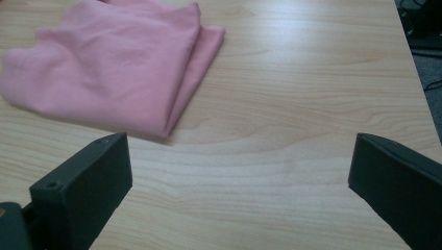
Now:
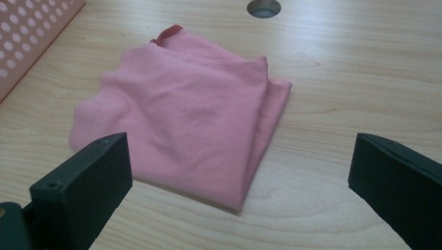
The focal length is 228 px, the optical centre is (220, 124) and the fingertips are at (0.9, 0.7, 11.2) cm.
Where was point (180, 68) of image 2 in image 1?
[114, 16]
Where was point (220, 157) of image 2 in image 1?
[147, 90]
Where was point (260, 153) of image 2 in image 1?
[190, 88]
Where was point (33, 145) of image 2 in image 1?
out of view
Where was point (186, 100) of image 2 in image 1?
[117, 43]
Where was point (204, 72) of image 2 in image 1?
[139, 20]
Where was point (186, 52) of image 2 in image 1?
[125, 7]
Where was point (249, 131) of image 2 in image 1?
[177, 66]
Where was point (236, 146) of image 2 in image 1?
[163, 79]
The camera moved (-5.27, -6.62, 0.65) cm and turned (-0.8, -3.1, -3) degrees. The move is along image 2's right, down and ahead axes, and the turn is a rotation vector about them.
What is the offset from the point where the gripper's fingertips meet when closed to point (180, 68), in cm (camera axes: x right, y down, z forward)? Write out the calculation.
In image 1: (114, 16)
Lens distortion: small
With the camera's turn undone = (114, 16) rotated by (0.8, 3.1, 3) degrees = (134, 10)
Shift in y = 10 − 68 = -58 px
Pixels from centre = 10 − 124 = -114 px
Depth = (focal length × move down − pixels from centre × move ahead) ÷ shift = (228 × (-6.62) − (-114) × 0.65) ÷ (-58) = (-1509.36 − (-74.1)) ÷ (-58) = -1435.26 ÷ (-58) = 24.7 cm
Right of the camera = (x − centre x) × depth ÷ focal length = (180 − 220) × 24.7 ÷ 228 = -4.3 cm
Down from the camera = (y − centre y) × depth ÷ focal length = (68 − 124) × 24.7 ÷ 228 = -6.1 cm
From the fingertips = (right, down, depth) − fingertips = (-4.3, -6.1, 24.7) − (0.9, 0.7, 11.2) = (-5.2, -6.8, 13.5) cm
If I closed now, would that point be between the fingertips? no
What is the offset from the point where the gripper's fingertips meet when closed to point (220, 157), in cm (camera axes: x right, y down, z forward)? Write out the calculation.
In image 1: (147, 90)
Lens distortion: small
With the camera's turn undone = (147, 90) rotated by (0.8, 3.1, 3) degrees = (162, 84)
Shift in y = 84 − 157 = -73 px
Pixels from centre = 84 − 124 = -40 px
Depth = (focal length × move down − pixels from centre × move ahead) ÷ shift = (228 × (-6.62) − (-40) × 0.65) ÷ (-73) = (-1509.36 − (-26)) ÷ (-73) = -1483.36 ÷ (-73) = 20.3 cm
Right of the camera = (x − centre x) × depth ÷ focal length = (220 − 220) × 20.3 ÷ 228 = 0.0 cm
Down from the camera = (y − centre y) × depth ÷ focal length = (157 − 124) × 20.3 ÷ 228 = 2.9 cm
From the fingertips = (right, down, depth) − fingertips = (0.0, 2.9, 20.3) − (0.9, 0.7, 11.2) = (-0.9, 2.2, 9.1) cm
If I closed now, would that point be between the fingertips? no
